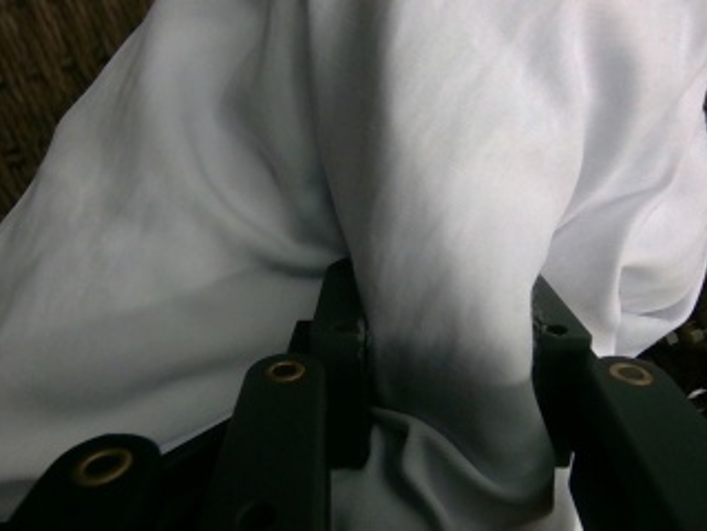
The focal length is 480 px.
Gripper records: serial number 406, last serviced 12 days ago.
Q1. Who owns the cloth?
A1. The photo doesn't show who owns it.

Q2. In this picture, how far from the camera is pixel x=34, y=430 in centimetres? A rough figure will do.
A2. It's 9 cm away.

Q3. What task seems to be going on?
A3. Gripping or picking up fabric

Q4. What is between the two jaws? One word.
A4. Fabric

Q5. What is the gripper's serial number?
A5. The gripper's serial number is 406.

